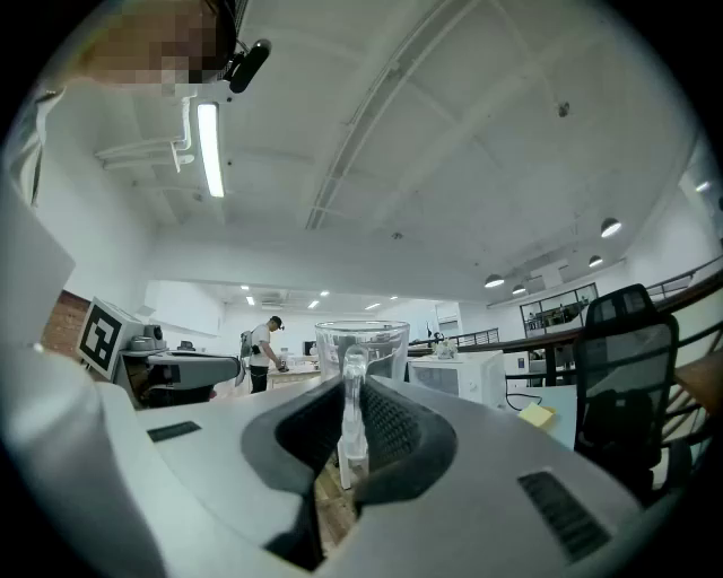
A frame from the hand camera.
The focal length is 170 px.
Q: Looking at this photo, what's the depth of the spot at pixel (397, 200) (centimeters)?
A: about 294.0 cm
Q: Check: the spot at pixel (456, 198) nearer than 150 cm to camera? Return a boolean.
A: false
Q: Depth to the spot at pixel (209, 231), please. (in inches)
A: about 95.7 in
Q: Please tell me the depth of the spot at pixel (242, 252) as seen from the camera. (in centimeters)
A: about 265.7 cm
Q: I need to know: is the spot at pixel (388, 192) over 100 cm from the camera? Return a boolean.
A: true
